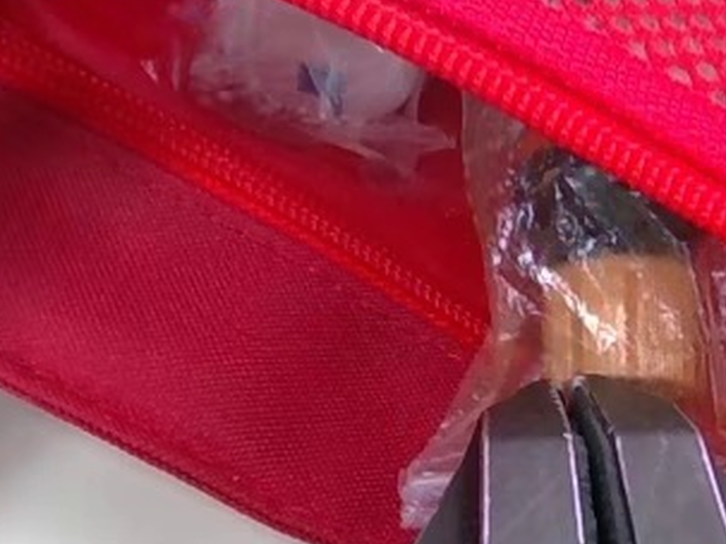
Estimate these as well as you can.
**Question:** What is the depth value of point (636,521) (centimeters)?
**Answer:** 6.3 centimeters

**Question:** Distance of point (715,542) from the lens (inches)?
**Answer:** 2.4 inches

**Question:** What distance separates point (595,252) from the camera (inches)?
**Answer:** 3.9 inches

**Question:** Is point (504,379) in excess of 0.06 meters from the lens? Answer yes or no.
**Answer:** yes

